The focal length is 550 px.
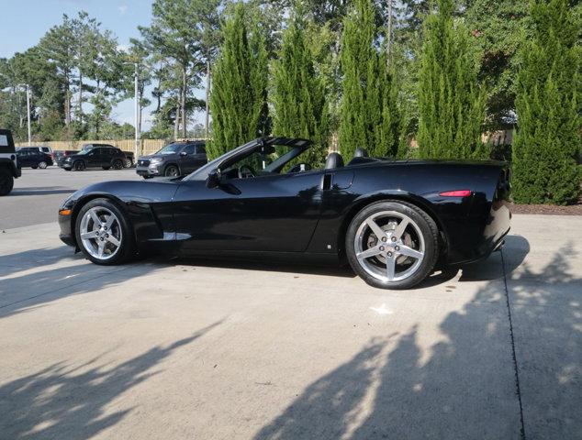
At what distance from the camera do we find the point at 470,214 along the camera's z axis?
421 centimetres

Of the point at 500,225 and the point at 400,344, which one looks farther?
the point at 500,225

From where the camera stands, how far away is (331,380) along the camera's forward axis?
272 centimetres

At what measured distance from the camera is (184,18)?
57.5 meters

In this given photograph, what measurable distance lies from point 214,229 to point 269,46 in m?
48.1

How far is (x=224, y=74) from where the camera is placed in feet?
40.2

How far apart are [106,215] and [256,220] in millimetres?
1731

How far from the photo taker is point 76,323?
3.74 meters

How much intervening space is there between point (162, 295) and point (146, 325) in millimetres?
788

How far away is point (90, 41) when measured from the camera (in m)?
68.0

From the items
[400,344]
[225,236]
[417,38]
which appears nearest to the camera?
[400,344]

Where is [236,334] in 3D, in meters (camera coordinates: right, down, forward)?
(-0.34, 0.72, 3.46)

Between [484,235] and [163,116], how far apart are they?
66.1m

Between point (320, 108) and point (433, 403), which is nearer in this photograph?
point (433, 403)

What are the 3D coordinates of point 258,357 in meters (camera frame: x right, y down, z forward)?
(-0.18, 0.77, 3.05)

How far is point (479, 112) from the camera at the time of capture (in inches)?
395

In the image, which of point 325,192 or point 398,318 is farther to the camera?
point 325,192

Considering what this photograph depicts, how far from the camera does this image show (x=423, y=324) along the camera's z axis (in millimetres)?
3543

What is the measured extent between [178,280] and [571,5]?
1920cm

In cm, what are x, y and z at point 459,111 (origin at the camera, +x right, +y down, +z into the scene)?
(308, -199, 1003)

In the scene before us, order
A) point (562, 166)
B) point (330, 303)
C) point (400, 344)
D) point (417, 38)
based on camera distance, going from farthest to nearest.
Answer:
1. point (417, 38)
2. point (562, 166)
3. point (330, 303)
4. point (400, 344)

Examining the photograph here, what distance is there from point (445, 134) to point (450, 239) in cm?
627

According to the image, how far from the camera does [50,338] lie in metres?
3.43
